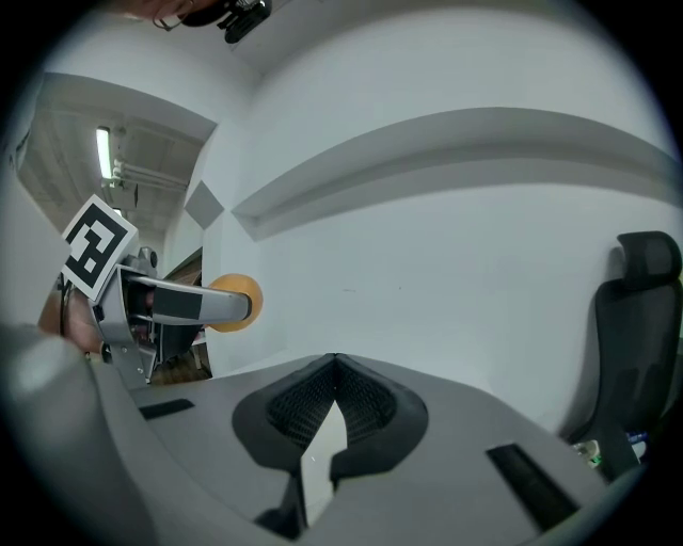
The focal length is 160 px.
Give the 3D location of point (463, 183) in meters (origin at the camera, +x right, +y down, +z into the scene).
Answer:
(0.366, -0.268, 0.378)

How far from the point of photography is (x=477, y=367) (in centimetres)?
34.2

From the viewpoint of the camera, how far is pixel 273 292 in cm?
75.6

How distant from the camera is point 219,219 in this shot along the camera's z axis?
2.460 ft

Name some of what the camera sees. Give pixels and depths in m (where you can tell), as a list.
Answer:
- food (256, 298): 0.155 m
- black office chair (639, 351)

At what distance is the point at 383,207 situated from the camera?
0.502m

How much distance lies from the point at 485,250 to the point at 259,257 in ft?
3.156

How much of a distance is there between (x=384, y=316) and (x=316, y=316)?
271 mm

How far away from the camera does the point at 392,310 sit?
1.572ft

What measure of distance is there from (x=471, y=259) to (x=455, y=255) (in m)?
0.047

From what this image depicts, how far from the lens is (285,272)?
0.715 metres

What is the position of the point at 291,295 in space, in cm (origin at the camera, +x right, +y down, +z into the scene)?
(-21.8, 10.0, 69.2)

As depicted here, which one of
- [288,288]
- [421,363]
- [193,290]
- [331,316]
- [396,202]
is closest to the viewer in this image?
[193,290]

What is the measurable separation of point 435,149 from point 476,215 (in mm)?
256

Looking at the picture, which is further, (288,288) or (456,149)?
(288,288)

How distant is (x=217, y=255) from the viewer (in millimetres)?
731

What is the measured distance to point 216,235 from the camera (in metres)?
0.758

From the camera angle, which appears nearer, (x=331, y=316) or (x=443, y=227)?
(x=443, y=227)
